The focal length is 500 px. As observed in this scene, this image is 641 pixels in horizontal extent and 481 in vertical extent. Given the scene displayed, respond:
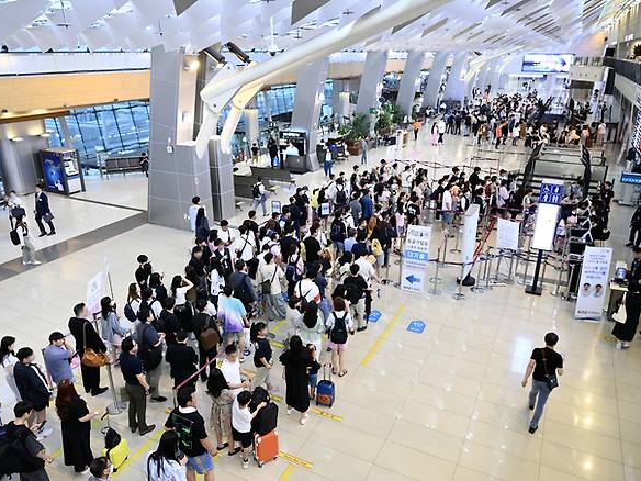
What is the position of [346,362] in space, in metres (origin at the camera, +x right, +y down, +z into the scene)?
(0.42, 1.99, 8.13)

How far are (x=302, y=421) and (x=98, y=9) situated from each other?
732 centimetres

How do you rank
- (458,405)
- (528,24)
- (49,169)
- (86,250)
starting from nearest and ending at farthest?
(458,405) < (86,250) < (49,169) < (528,24)

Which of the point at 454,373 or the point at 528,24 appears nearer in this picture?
the point at 454,373

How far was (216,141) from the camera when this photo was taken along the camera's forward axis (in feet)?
49.6

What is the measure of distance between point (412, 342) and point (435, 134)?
23.1 meters

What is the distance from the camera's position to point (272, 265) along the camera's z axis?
887cm

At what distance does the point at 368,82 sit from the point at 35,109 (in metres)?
18.0

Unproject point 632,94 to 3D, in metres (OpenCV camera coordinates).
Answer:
(12.29, -5.73, 19.75)

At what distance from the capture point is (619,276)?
9.64 metres

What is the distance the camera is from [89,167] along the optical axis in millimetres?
23451

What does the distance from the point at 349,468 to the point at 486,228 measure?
31.0 ft

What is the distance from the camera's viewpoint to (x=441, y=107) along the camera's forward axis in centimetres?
4569

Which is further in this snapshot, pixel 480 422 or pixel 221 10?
pixel 221 10

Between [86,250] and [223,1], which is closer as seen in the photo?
[223,1]

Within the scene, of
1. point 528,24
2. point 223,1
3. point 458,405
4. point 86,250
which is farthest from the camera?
point 528,24

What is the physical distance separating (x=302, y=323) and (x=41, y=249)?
9785 millimetres

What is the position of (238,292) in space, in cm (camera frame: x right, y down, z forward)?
(-135, 86, 825)

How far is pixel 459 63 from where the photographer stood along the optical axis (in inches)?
1782

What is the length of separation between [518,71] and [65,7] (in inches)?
2956

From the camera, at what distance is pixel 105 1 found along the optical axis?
26.5 ft

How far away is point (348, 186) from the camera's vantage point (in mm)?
17916

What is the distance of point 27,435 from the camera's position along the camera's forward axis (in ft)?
15.8
